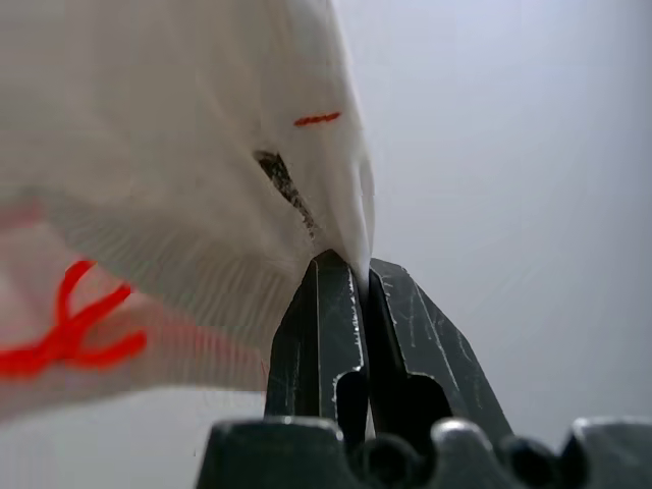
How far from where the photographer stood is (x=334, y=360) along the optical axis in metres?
0.06

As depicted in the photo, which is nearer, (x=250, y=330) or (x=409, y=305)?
(x=409, y=305)

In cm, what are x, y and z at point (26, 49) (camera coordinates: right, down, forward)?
(-12.6, -8.2, 17.0)

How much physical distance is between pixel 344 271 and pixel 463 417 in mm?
31

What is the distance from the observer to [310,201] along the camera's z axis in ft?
0.26

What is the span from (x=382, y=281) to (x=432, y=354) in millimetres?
16

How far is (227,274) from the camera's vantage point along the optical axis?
0.378ft

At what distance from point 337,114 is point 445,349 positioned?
1.69 inches

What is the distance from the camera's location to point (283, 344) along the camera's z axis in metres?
0.07

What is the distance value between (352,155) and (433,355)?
36mm

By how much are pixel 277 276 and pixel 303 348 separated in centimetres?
4.3

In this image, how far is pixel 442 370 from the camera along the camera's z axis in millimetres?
60

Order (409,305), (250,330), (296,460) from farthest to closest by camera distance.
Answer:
(250,330)
(409,305)
(296,460)

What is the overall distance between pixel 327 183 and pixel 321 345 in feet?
0.10

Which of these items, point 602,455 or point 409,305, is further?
point 409,305

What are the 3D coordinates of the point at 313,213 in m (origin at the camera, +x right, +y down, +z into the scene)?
(-0.002, -0.006, 0.081)

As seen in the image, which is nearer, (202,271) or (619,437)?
(619,437)

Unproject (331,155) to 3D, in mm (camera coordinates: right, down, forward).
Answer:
(2, -15, 72)

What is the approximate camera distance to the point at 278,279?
0.345ft

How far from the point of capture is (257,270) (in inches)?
4.31

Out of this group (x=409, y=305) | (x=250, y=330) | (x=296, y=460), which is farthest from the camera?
(x=250, y=330)

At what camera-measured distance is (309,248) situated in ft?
0.29

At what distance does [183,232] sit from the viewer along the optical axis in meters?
0.12
